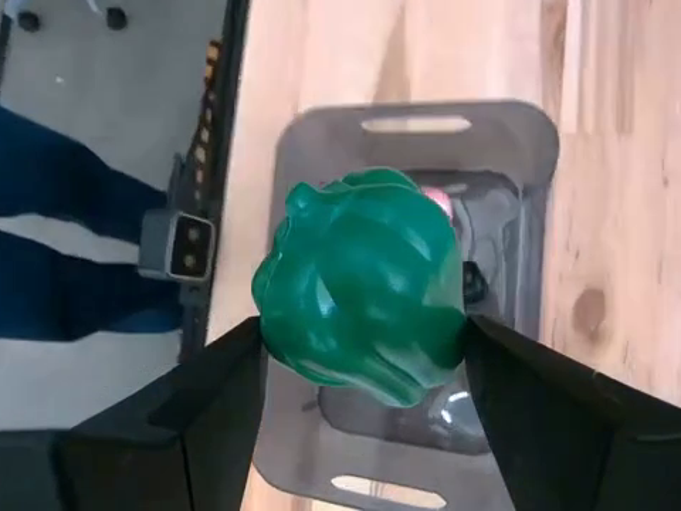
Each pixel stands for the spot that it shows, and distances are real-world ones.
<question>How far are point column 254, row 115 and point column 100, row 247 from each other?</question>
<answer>120 cm</answer>
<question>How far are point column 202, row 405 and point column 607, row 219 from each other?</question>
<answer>28 cm</answer>
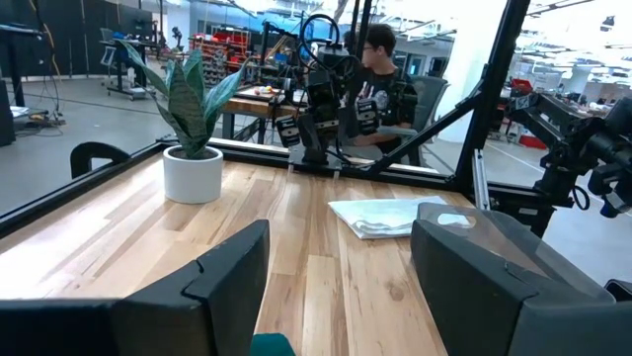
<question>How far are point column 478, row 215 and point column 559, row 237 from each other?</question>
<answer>307 cm</answer>
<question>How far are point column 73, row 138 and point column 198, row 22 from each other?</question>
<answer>229 cm</answer>
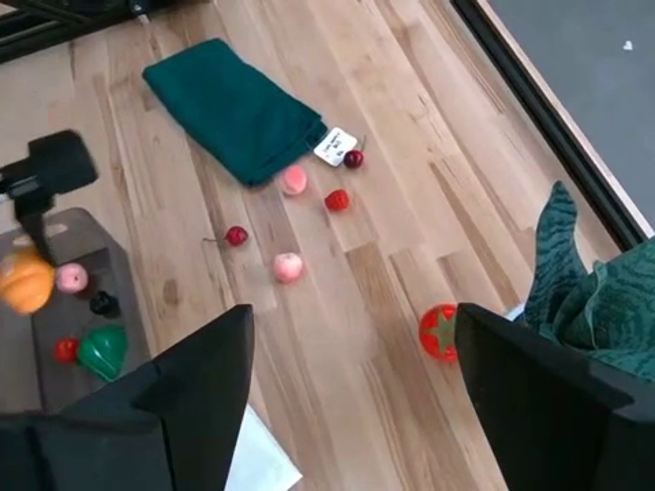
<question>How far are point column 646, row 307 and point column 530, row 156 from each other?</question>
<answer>28 cm</answer>
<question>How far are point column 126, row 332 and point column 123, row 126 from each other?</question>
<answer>29 cm</answer>
